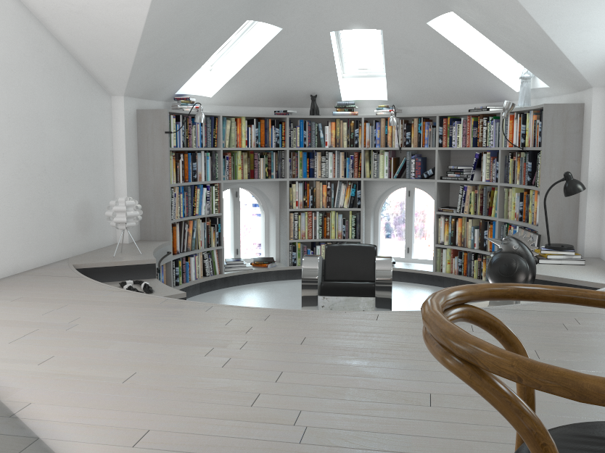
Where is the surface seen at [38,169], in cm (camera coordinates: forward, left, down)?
(519, 214, -46)

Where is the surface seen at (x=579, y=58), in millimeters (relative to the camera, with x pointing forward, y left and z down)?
(5112, -2199, -1334)

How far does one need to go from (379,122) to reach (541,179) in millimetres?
2480

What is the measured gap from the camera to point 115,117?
638 cm

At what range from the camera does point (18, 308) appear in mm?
3874

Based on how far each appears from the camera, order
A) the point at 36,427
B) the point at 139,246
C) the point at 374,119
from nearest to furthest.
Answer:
the point at 36,427
the point at 139,246
the point at 374,119

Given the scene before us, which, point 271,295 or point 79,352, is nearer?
point 79,352

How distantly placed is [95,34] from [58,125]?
0.83 metres

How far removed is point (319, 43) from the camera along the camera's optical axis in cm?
719

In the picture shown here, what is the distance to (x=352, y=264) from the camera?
6268mm

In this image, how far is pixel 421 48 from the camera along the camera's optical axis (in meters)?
6.99

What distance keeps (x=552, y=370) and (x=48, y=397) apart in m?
2.23

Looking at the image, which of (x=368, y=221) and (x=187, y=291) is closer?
(x=187, y=291)

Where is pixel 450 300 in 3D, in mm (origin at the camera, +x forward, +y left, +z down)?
(1040, -239, 119)

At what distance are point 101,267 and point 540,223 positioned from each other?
13.0 feet

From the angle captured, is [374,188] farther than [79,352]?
Yes

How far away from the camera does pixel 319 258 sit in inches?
236

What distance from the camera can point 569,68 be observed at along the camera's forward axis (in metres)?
5.39

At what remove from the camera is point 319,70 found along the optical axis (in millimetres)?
7609

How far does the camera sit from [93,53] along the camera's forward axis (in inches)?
220

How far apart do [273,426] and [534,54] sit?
4616 millimetres

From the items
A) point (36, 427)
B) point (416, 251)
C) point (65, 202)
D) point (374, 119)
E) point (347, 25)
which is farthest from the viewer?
point (416, 251)

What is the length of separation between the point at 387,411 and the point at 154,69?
4709 mm
